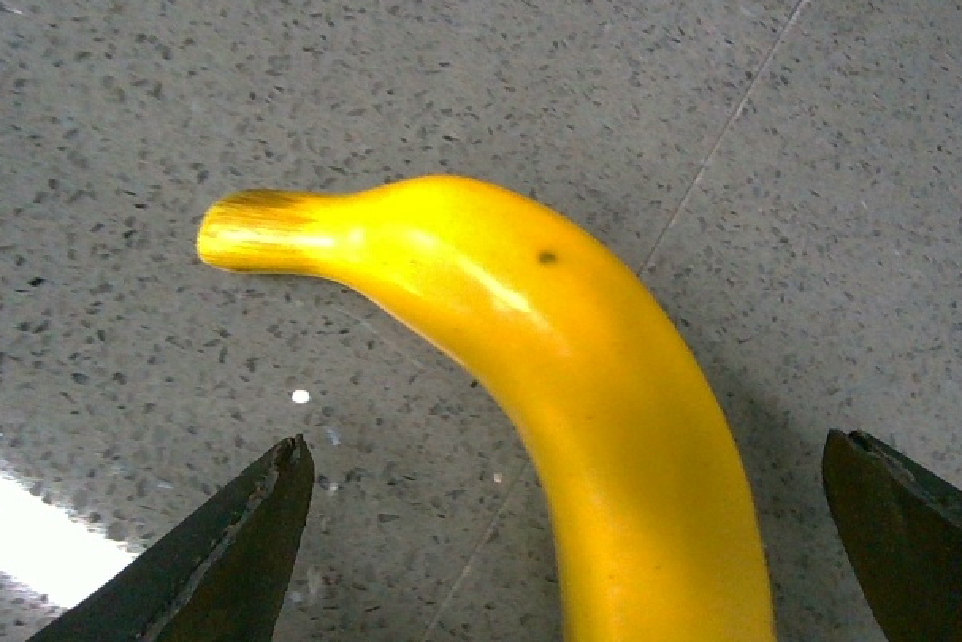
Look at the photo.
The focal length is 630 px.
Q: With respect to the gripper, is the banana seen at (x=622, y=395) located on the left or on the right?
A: Right
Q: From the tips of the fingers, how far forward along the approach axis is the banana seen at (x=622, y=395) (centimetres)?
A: 1.3 centimetres
